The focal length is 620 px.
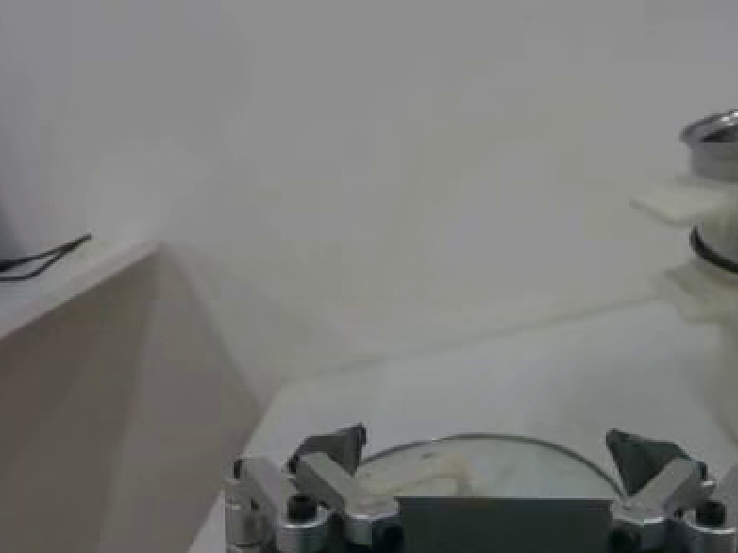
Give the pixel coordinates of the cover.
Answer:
(463, 457)

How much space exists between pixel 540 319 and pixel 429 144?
234 mm

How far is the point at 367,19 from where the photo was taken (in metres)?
0.630

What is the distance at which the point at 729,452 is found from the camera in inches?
15.83

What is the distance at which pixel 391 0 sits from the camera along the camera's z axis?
621 millimetres

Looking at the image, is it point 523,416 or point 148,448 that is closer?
point 523,416

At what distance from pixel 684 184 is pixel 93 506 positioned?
80.1 cm

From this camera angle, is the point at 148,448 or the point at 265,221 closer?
the point at 265,221

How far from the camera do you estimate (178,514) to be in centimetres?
82.9

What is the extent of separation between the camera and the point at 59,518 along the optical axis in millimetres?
848

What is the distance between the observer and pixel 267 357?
752 mm

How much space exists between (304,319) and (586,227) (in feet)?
1.097

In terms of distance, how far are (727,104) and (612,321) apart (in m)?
0.258

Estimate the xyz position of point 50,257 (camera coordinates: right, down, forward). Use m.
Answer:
(-0.324, -0.019, 0.695)

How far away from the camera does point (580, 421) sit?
0.494 meters

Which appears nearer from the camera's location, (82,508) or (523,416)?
(523,416)

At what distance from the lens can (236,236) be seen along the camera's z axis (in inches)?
28.08

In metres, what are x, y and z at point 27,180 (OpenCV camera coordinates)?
(-0.361, -0.103, 0.727)
